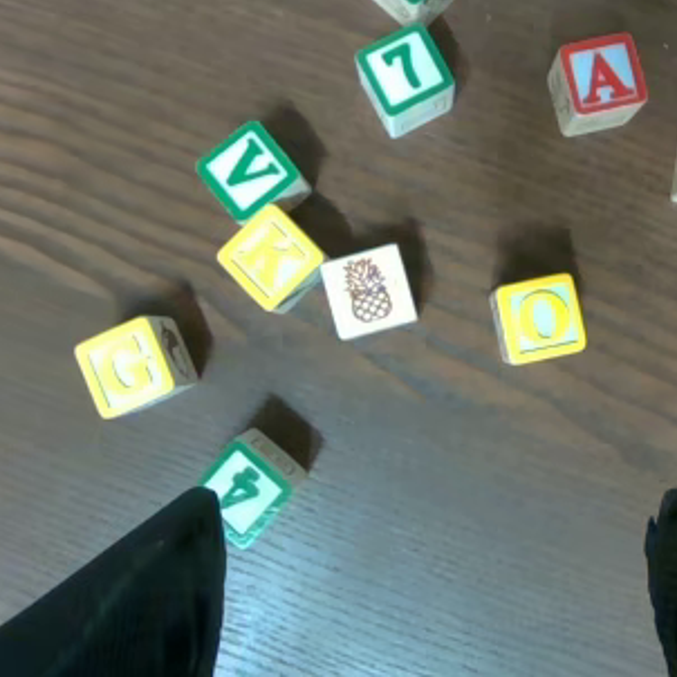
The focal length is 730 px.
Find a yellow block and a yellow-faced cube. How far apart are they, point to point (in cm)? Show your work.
Yellow block: pixel (270, 258), depth ≈ 27.5 cm
Yellow-faced cube: pixel (135, 359), depth ≈ 27.1 cm
Offset across the image ≈ 6.2 cm
Depth offset = 27.5 - 27.1 = 0.4 cm
Straight-line distance = sqrt(offset across the image^2 + depth offset^2) = sqrt(6.2^2 + 0.4^2) = 6.2 cm
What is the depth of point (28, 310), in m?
0.303
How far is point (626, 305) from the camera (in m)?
0.304
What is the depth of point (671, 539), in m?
0.084
